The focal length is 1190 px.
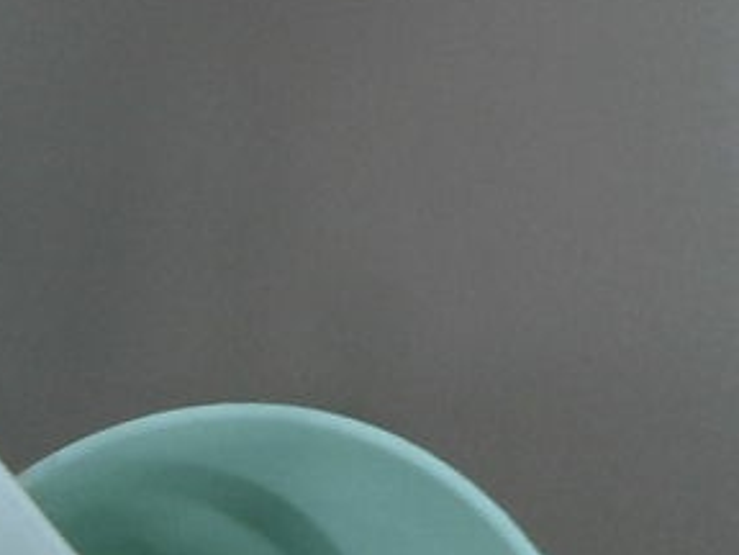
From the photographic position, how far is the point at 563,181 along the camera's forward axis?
11.55 inches

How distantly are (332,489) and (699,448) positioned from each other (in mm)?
87

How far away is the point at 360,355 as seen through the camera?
282 millimetres

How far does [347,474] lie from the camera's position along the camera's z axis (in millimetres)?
223

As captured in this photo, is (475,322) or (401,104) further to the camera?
(401,104)

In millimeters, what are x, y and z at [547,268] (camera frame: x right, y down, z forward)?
(43, -2, 284)

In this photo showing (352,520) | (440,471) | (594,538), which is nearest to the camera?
(440,471)

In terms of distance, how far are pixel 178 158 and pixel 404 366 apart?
0.278 feet

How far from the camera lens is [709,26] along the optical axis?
12.05 inches

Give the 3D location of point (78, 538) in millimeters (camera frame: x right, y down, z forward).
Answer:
(-56, 50, 233)

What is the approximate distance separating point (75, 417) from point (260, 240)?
6.1 cm

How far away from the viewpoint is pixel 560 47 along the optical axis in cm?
31.0

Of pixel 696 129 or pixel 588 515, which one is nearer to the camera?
pixel 588 515

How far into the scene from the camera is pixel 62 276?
0.995ft

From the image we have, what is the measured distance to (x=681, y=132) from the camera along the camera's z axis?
0.966 ft

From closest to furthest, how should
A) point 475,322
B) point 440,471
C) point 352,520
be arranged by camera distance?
point 440,471 → point 352,520 → point 475,322

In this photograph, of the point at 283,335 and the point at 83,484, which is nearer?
the point at 83,484

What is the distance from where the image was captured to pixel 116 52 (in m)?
0.331

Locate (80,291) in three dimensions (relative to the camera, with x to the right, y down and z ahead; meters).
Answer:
(-0.071, 0.003, 0.301)

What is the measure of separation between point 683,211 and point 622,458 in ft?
0.211

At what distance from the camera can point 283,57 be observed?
0.322 m

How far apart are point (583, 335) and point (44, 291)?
134mm
